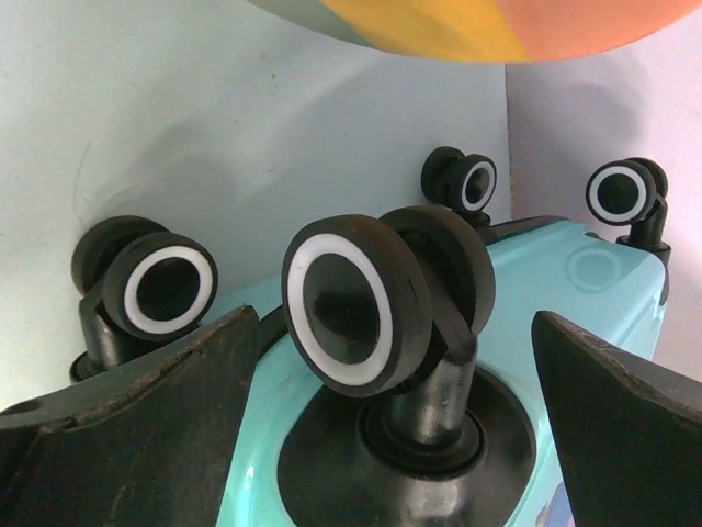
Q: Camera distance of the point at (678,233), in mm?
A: 474 mm
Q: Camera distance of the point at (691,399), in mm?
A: 73 mm
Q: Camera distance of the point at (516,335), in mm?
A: 231 mm
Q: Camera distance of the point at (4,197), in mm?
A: 227 mm
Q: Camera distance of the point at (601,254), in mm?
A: 339 mm
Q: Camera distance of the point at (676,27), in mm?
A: 362 mm
